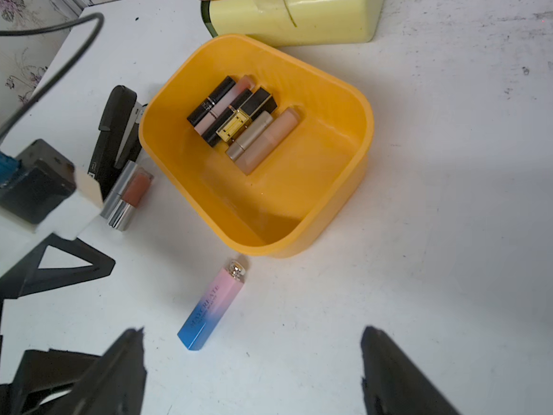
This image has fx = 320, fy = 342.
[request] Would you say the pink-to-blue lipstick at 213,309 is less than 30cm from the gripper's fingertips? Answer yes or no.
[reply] yes
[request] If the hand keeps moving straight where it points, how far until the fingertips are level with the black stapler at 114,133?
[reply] 33.1cm
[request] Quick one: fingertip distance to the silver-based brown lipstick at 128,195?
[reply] 33.8cm
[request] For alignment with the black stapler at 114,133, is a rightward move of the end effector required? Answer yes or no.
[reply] no
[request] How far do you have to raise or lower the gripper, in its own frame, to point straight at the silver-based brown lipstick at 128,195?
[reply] down by 12.2cm
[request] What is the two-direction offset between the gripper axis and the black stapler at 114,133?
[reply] left by 17.9cm and down by 6.7cm
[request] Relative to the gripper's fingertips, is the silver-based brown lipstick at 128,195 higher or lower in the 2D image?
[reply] higher
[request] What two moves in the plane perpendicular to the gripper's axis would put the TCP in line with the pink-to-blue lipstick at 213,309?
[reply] left by 3.2cm and down by 15.1cm
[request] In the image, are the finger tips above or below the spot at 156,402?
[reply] above
